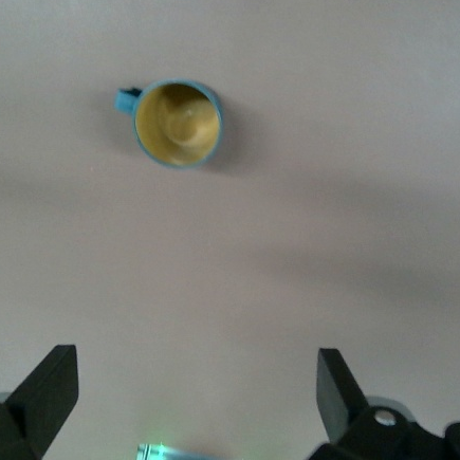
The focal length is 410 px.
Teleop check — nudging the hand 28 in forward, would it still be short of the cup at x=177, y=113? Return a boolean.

false

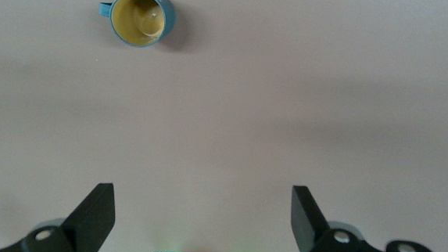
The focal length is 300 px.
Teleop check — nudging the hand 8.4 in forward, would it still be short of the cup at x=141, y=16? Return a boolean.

true

